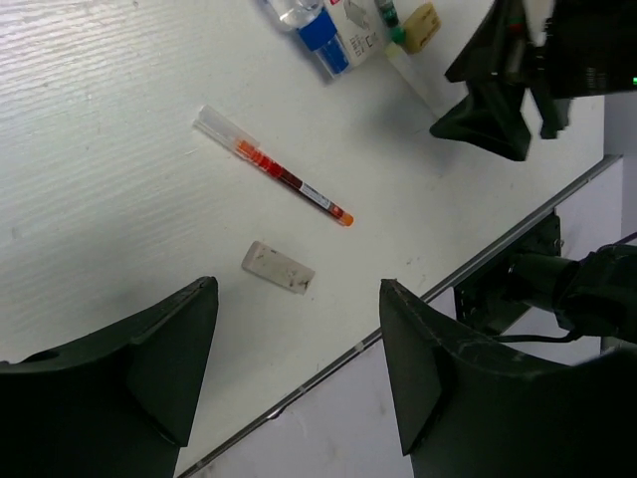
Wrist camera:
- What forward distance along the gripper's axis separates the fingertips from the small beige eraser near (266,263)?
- Roughly 0.081 m ahead of the tips.
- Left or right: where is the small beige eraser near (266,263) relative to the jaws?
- Left, that's it.
